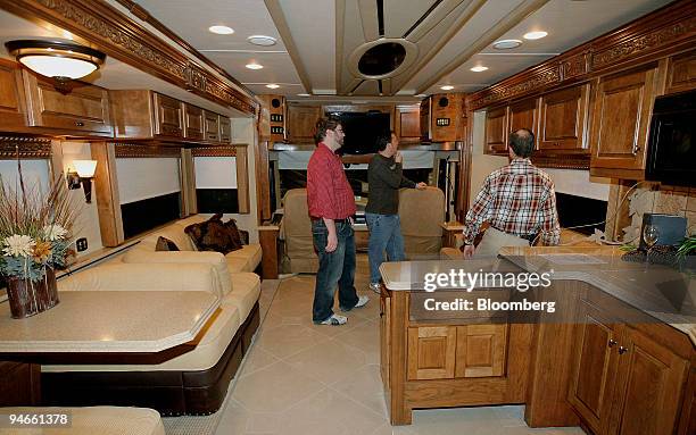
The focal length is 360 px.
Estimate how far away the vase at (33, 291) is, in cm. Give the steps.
Edge pixels: (8, 300), (57, 286)
True size: about 22.6 cm
Size in pixels = sqrt((57 - 8)^2 + (300 - 286)^2) = 51 px
Distance from the camera = focal length * true size / size in pixels = 360 * 22.6 / 51 = 159.5 cm
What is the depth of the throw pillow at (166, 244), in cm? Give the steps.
Edge pixels: (155, 248), (179, 248)
True size: about 19.7 cm
Size in pixels = 179 - 155 = 24 px
Distance from the camera = focal length * true size / size in pixels = 360 * 19.7 / 24 = 295.5 cm
